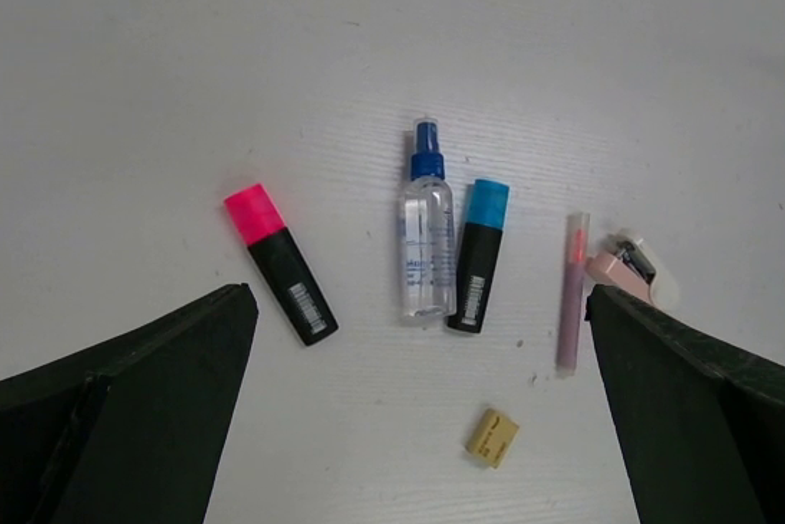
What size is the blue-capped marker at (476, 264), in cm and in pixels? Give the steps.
Physical span: about 10.5 cm
Endpoints: (463, 331), (493, 180)
Span in the image = sqrt((493 - 463)^2 + (331 - 180)^2) = 154 px
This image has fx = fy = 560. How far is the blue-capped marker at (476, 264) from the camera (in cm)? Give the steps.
Distance from the camera = focal length * physical span / span in the image = 560 * 10.5 / 154 = 38.2 cm
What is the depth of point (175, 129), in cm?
34.9
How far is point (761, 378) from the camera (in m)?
0.083
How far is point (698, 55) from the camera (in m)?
0.472
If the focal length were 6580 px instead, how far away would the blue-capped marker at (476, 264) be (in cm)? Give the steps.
Distance from the camera = focal length * physical span / span in the image = 6580 * 10.5 / 154 = 448.6 cm
